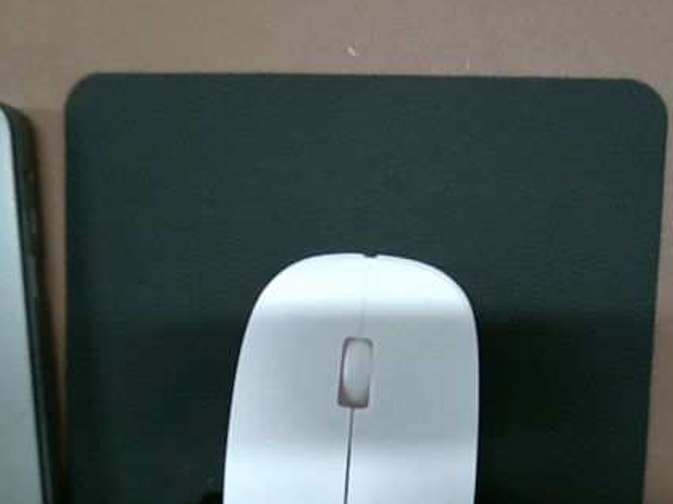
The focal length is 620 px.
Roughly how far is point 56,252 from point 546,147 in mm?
137

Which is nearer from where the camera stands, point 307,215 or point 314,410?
point 314,410

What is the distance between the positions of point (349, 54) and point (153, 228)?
0.234 feet

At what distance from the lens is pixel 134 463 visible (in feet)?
0.576

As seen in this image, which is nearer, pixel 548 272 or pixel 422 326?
pixel 422 326

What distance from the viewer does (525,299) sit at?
16.1 centimetres

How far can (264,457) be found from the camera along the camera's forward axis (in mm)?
136

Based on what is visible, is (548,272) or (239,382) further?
(548,272)

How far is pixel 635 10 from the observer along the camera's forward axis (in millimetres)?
159

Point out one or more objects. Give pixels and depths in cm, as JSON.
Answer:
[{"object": "mouse", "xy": [350, 444], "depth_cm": 13.4}]

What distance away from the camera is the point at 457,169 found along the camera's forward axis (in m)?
0.164

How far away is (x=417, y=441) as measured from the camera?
13.3 centimetres

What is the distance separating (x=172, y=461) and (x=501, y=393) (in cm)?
9.4

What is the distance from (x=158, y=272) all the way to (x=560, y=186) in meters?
0.112

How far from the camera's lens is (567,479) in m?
0.160

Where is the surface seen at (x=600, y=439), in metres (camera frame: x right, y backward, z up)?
(0.071, -0.159, -0.051)

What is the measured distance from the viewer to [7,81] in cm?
18.2

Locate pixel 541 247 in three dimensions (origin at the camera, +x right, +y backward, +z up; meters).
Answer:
(0.055, -0.161, 0.001)
